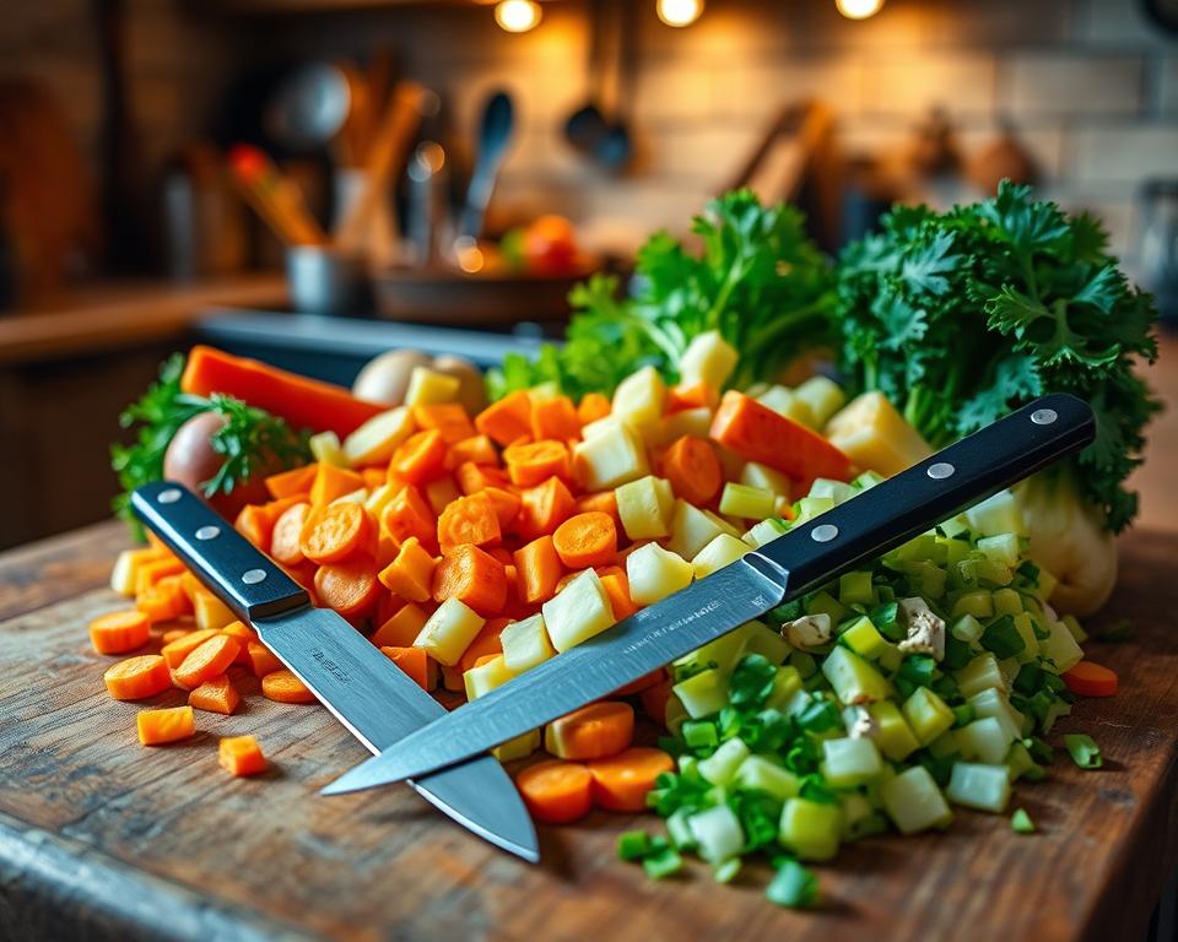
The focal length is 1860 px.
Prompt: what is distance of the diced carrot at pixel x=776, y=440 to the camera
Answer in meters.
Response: 0.739m.

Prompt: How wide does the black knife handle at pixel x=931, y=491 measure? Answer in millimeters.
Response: Maybe 22mm.

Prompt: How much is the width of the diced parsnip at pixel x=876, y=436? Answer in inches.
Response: Looks like 1.1in.

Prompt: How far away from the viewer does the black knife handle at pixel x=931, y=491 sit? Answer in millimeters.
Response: Close to 662mm.

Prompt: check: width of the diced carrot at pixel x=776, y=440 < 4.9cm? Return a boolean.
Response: true

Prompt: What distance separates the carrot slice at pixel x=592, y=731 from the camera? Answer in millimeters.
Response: Roughly 629mm from the viewpoint.

